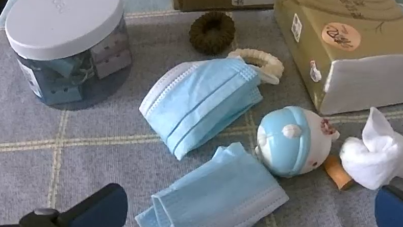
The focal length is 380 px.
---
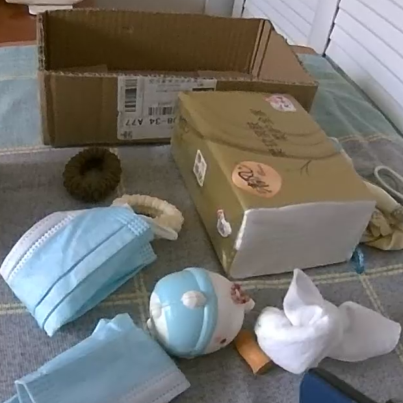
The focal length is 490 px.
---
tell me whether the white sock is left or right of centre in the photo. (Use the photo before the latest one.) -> right
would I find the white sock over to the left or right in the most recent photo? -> right
